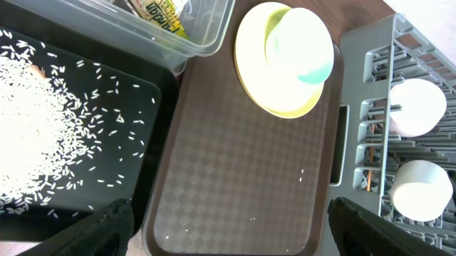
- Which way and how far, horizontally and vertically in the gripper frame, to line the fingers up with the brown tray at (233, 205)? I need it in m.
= right: 0.005, down: 0.172
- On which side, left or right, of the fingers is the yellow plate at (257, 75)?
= right
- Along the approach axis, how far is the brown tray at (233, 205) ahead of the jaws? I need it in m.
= 0.176
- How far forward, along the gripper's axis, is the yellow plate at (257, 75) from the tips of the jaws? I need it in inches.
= 11.2
